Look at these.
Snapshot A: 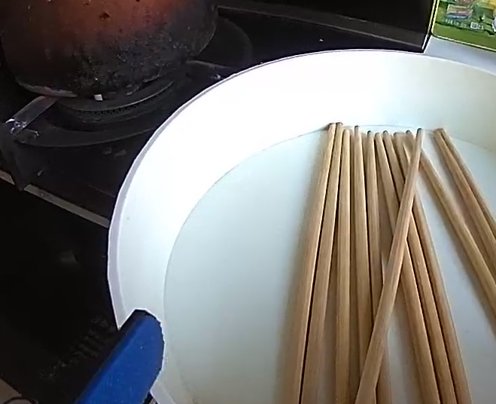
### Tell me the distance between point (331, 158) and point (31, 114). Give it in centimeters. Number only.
21.5

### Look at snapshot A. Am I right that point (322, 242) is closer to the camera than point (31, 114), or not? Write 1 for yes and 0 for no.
1

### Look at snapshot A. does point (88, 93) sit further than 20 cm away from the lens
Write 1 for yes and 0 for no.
1

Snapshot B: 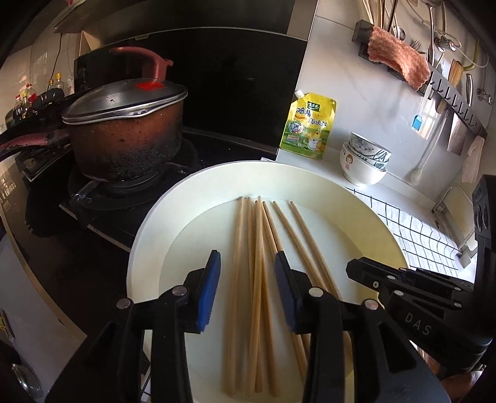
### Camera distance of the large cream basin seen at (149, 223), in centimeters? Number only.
14.6

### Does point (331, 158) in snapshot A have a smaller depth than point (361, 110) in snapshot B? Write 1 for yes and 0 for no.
1

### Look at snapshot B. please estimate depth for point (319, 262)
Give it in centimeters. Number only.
21.4

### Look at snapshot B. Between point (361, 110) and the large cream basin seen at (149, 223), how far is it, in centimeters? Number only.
54.6

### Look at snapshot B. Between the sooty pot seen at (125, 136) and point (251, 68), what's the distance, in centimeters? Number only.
32.8

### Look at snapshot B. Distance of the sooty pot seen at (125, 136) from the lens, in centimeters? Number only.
16.6

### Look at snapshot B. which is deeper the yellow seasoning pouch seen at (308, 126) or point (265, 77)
yellow seasoning pouch seen at (308, 126)

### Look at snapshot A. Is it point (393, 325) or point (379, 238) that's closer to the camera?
point (393, 325)

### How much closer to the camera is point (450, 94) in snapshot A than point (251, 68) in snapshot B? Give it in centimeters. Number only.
5.0

